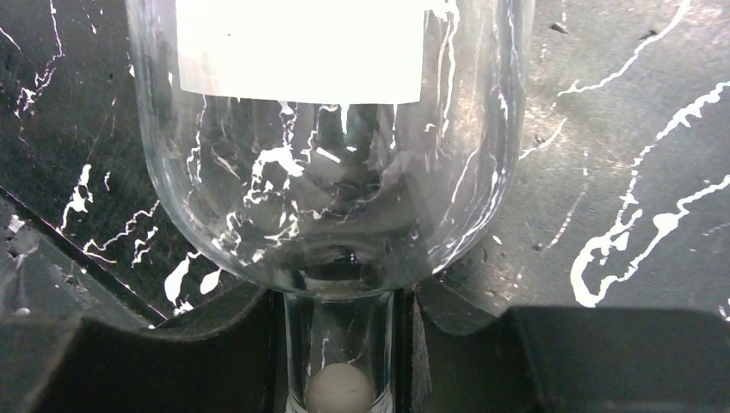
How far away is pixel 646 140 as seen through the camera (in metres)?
0.127

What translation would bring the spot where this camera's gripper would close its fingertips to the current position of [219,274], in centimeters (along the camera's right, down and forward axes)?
(-6.1, 1.3, 2.7)

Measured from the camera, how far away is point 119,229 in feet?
0.600

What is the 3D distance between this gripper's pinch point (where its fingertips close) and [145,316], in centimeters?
12.3

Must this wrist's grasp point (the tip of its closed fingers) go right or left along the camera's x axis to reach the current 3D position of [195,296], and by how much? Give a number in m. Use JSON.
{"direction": "left", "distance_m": 0.075}

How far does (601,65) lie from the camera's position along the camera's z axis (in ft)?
0.410

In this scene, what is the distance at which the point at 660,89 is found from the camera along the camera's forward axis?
0.123 m

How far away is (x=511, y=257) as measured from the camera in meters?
0.146

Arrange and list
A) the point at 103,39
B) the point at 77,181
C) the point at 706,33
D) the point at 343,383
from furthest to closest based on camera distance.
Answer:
the point at 77,181
the point at 103,39
the point at 706,33
the point at 343,383

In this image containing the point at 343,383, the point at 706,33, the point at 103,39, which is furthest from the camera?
the point at 103,39

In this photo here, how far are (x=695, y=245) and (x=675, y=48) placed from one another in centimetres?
6.8

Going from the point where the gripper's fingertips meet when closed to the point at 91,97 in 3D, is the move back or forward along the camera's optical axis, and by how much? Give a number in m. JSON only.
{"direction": "forward", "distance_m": 0.020}

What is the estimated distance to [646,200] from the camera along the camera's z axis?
13.1 cm

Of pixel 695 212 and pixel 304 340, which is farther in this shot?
pixel 695 212

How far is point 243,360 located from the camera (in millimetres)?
68

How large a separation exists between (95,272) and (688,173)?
26.6cm

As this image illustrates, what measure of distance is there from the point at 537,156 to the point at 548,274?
46 mm

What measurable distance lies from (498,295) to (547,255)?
0.081 ft

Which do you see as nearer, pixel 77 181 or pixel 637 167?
pixel 637 167

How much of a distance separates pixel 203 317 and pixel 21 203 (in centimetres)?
19.1

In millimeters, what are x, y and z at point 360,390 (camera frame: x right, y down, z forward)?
(-1, 38, 79)

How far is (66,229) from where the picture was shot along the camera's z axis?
0.625 feet

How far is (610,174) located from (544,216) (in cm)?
2.6

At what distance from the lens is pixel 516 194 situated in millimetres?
140

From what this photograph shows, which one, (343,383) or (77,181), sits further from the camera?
(77,181)

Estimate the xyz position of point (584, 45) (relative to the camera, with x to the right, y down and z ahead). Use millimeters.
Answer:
(74, -56, 125)

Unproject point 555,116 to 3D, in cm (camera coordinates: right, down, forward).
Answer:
(6.7, -3.3, 13.1)
